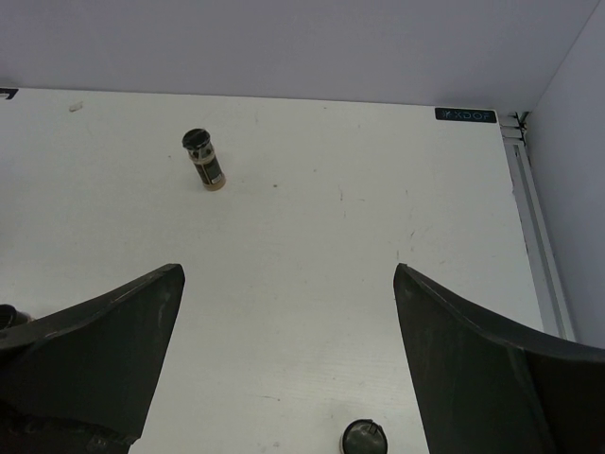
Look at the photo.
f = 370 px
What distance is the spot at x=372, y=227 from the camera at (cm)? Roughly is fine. 57 centimeters.
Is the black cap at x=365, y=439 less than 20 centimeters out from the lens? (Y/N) N.
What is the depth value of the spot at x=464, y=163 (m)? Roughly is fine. 0.63 meters.
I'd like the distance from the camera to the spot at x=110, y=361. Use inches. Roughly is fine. 4 inches.
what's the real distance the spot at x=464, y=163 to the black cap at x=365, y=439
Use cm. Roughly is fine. 48 centimeters.
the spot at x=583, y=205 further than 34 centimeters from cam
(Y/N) Y.
